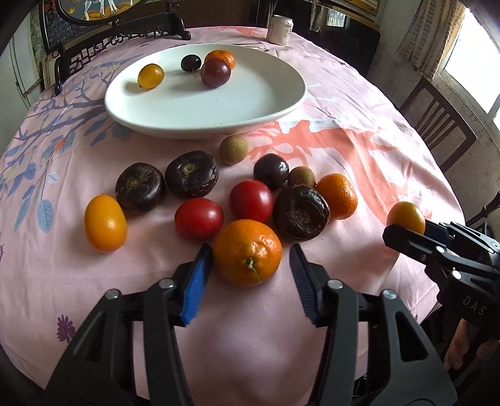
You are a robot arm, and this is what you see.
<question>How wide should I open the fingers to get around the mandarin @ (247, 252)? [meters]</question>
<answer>roughly 0.039 meters</answer>
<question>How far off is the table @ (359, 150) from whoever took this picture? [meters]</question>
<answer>roughly 0.198 meters</answer>
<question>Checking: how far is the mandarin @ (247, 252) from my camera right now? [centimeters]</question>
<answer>roughly 9.5 centimeters</answer>
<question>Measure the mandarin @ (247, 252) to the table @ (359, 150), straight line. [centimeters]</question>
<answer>roughly 18.8 centimeters</answer>
